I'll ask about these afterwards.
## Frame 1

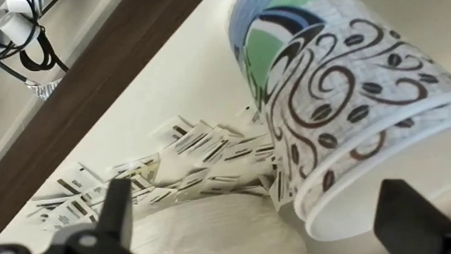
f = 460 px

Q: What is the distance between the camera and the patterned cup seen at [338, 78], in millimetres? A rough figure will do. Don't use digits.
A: One hundred ninety millimetres.
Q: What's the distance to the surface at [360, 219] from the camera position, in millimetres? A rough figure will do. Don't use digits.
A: Two hundred eight millimetres.
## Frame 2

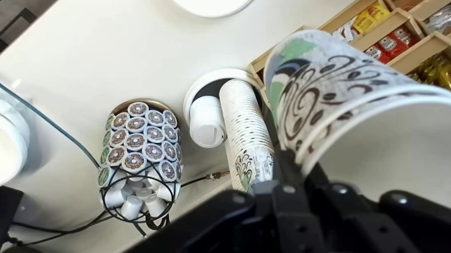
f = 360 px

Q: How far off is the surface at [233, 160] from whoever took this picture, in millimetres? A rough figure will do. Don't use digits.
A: Seven hundred twenty-three millimetres.
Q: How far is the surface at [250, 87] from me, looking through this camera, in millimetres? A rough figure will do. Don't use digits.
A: Eight hundred seventy-eight millimetres.
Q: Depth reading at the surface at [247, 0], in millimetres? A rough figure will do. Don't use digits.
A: Eight hundred eight millimetres.
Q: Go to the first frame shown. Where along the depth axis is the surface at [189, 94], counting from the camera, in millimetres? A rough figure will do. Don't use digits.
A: Two hundred ninety-five millimetres.
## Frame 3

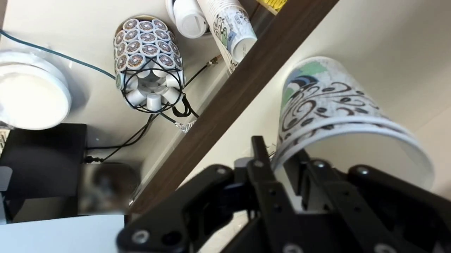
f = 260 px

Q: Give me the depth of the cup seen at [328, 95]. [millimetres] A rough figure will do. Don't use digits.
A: One hundred sixty-eight millimetres.
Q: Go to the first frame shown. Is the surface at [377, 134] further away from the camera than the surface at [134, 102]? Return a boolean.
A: False
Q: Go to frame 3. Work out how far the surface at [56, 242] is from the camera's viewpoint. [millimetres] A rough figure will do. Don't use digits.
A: Three hundred eighty millimetres.
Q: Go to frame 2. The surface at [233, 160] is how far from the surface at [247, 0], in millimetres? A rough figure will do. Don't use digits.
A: Three hundred sixty-four millimetres.
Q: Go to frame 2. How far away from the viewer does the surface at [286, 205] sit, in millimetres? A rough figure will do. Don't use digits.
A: One hundred seventeen millimetres.
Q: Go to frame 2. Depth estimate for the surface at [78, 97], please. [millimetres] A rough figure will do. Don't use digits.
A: Eight hundred ninety-four millimetres.
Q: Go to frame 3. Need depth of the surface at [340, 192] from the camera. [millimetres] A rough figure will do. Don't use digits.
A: Ninety-eight millimetres.
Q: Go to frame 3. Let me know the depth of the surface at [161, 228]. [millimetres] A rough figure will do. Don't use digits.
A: Eighty-six millimetres.
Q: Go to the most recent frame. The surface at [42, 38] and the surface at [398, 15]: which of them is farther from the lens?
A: The surface at [42, 38].
